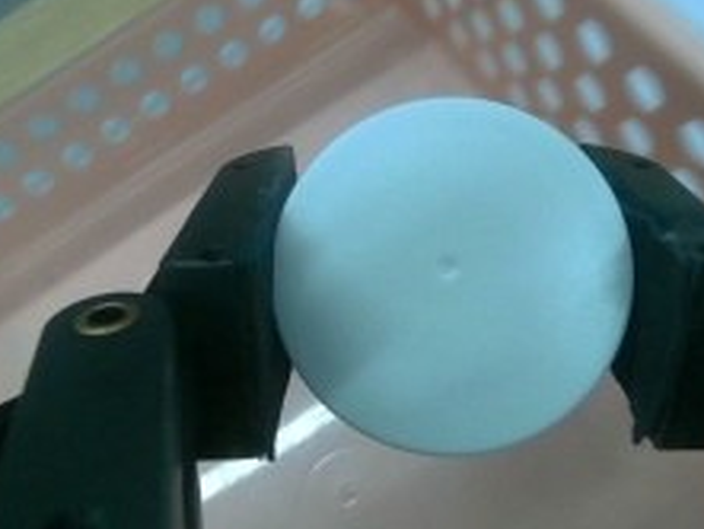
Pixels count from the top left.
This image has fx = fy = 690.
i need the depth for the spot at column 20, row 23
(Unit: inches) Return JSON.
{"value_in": 7.4}
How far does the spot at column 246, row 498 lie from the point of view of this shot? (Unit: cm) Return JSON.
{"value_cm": 18.5}
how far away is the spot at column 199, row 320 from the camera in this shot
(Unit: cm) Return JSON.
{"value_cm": 6.8}
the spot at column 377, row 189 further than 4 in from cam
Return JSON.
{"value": false}
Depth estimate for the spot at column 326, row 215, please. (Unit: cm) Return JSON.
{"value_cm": 7.2}
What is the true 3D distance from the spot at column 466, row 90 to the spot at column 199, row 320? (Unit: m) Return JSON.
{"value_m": 0.167}
